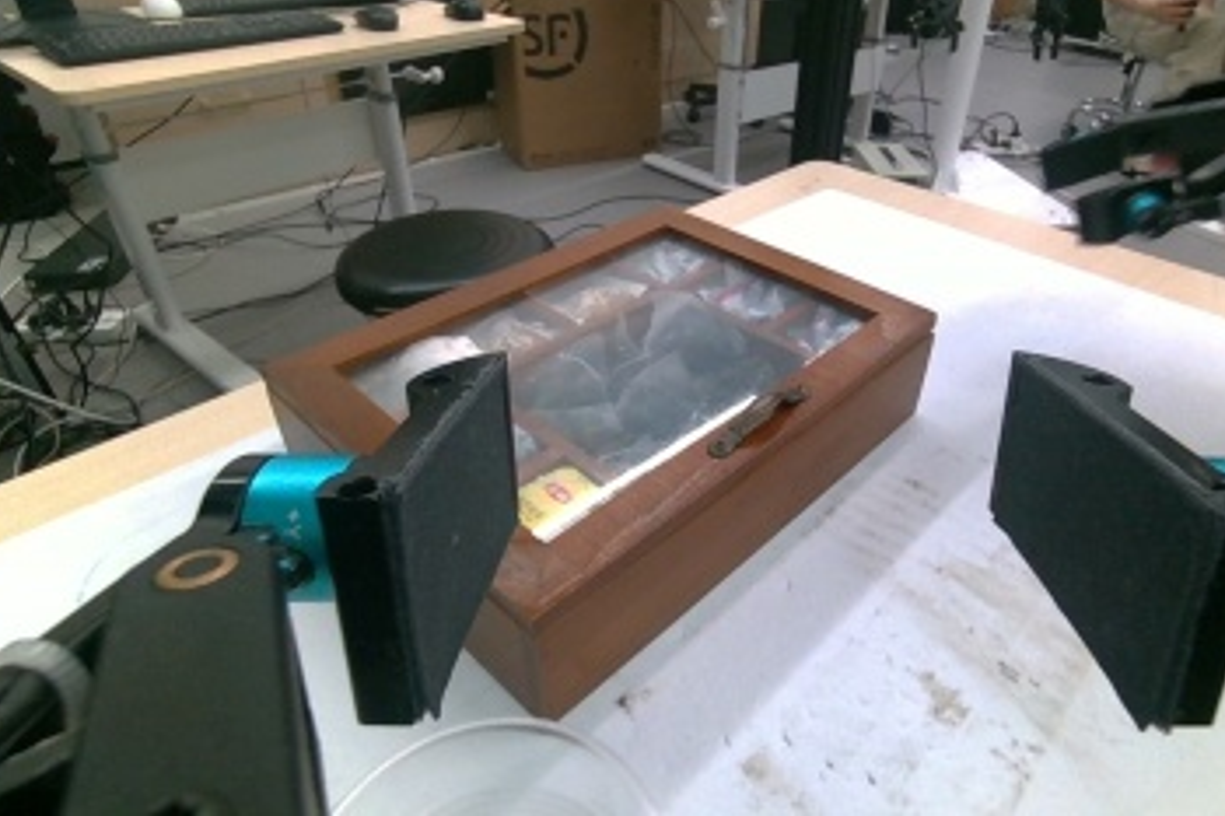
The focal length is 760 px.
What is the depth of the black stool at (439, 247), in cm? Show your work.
Physical span ≈ 29.6 cm
Endpoints: (337, 286), (521, 217)
Span in the image = √((521 - 337)² + (286 - 217)²) = 197 px
Depth = focal length · physical span / span in the image = 760 · 29.6 / 197 = 114.2 cm
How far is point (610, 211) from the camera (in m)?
2.428
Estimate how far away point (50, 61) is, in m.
1.177
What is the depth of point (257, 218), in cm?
226.2
